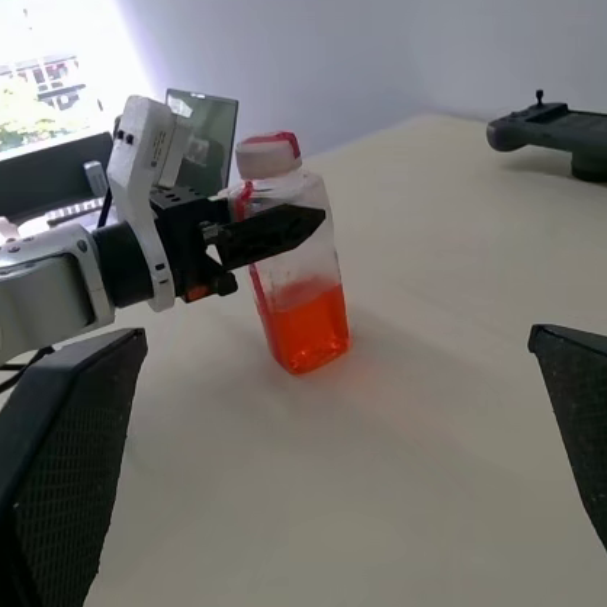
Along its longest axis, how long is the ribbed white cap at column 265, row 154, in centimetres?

Estimated 3.9 cm.

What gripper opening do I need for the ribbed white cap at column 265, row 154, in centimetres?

About 2.5 cm, judging by the image.

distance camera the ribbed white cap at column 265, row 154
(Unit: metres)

0.342 m.

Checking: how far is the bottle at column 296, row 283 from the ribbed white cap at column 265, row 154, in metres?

Around 0.086 m, point to point.

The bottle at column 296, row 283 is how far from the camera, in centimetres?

About 37.4 cm.

